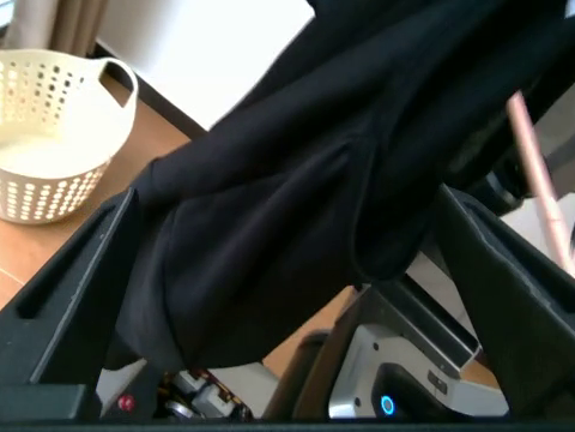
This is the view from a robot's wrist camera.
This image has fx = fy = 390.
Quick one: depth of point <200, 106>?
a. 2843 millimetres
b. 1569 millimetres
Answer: b
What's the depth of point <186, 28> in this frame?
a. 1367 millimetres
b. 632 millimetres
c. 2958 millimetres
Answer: a
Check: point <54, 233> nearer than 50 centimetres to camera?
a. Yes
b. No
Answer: b
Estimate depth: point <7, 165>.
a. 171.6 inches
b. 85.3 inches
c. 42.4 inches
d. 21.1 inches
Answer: c
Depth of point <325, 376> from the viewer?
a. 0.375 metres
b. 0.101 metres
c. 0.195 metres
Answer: a
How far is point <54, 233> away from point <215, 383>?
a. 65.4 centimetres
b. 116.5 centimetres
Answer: a
